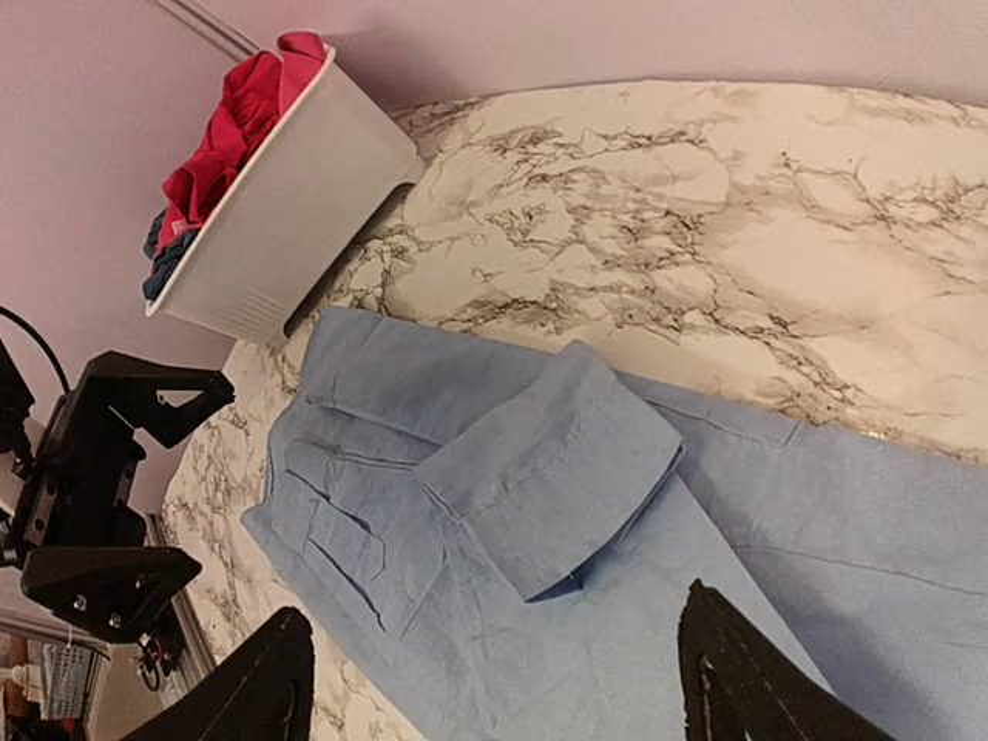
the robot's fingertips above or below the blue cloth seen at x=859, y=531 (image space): Below.
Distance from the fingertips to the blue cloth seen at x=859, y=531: 20 centimeters.
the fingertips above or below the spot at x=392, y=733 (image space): Above.
